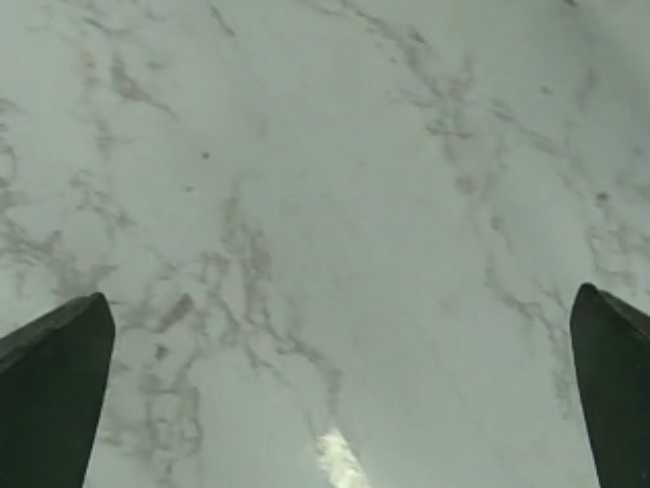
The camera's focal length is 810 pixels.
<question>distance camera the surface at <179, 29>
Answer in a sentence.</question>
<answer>The surface at <179, 29> appears at a camera distance of 48.2 centimetres.</answer>
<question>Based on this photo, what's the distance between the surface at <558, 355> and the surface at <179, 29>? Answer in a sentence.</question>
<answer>The vector from the surface at <558, 355> to the surface at <179, 29> has a length of 29.9 centimetres.</answer>
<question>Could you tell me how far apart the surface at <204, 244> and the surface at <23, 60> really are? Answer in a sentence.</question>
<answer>The segment joining the surface at <204, 244> and the surface at <23, 60> has a length of 14.6 centimetres.</answer>
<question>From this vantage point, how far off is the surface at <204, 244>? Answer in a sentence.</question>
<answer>The distance between the camera and the surface at <204, 244> comes out to 44.8 centimetres.</answer>
